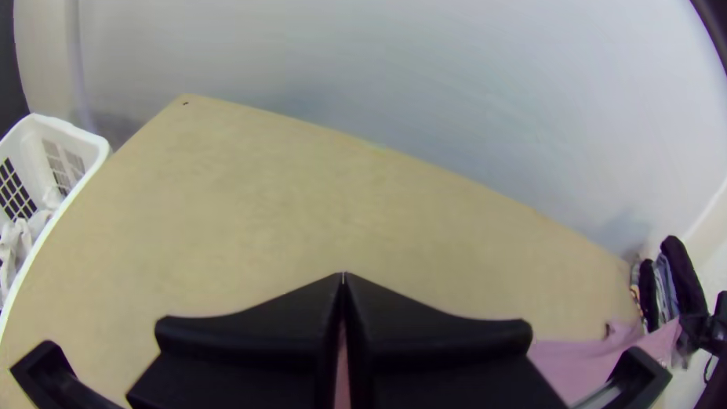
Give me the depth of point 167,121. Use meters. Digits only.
0.268
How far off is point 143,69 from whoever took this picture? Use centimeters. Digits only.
33.3
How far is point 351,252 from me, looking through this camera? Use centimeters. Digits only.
23.0
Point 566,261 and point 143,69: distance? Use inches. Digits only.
31.4
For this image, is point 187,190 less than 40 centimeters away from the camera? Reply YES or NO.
YES
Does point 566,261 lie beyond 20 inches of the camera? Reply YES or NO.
NO
